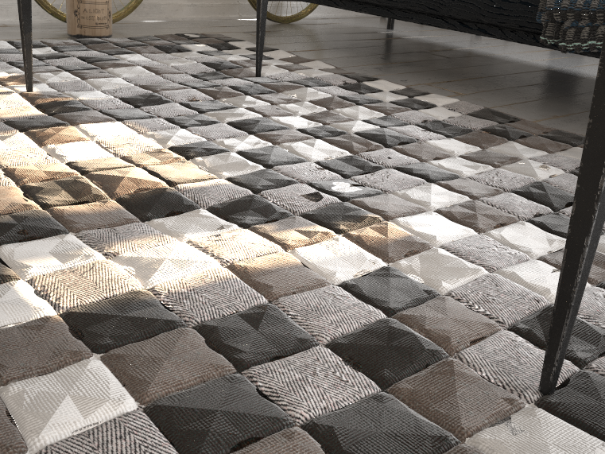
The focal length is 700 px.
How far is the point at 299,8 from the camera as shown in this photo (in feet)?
12.2

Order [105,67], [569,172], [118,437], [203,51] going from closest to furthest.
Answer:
[118,437] < [569,172] < [105,67] < [203,51]

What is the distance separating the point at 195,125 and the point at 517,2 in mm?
1050

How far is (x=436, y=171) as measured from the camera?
139cm

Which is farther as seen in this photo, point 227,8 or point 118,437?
point 227,8

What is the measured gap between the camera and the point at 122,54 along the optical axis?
7.44 ft

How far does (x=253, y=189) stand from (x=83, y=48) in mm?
1392

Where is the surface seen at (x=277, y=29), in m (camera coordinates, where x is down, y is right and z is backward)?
(-0.93, -0.12, -3.27)

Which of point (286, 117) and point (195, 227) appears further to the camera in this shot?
point (286, 117)

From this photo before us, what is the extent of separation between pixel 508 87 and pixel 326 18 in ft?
5.49

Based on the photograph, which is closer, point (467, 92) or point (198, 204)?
point (198, 204)

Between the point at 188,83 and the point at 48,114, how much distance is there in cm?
49

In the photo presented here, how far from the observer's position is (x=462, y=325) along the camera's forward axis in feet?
2.73

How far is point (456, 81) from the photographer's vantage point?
7.84 ft

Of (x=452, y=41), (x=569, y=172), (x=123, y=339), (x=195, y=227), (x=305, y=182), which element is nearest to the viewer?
(x=123, y=339)

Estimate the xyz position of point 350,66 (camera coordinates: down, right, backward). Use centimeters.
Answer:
(-58, 17, -250)

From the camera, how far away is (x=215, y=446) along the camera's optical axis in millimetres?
610

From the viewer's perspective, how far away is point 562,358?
2.33 ft

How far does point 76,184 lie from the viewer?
116cm

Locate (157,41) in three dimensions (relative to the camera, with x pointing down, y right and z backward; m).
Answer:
(-0.66, -0.52, -2.50)

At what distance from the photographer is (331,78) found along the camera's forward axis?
2132 mm

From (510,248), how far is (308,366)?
467 mm

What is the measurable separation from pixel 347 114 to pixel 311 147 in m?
0.34
